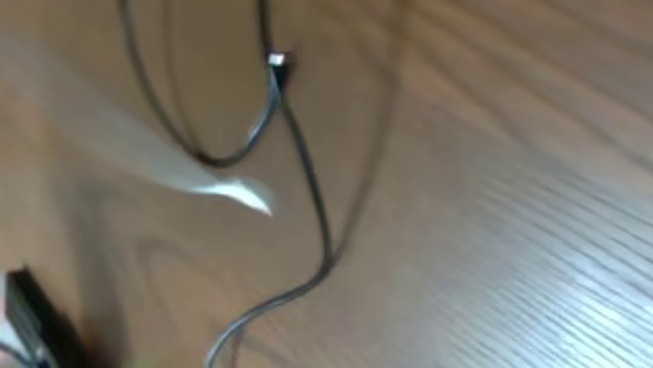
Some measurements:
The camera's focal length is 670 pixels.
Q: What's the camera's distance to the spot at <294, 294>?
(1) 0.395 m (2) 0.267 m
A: 1
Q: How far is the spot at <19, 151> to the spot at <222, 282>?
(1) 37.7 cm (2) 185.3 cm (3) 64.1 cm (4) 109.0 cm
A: 1
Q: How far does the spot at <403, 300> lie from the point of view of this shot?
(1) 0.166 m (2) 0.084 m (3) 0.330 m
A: 3
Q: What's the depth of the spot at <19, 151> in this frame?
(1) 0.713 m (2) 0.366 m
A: 1
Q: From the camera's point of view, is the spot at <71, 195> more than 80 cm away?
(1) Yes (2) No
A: 2
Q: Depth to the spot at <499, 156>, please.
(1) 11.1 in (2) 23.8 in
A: 1
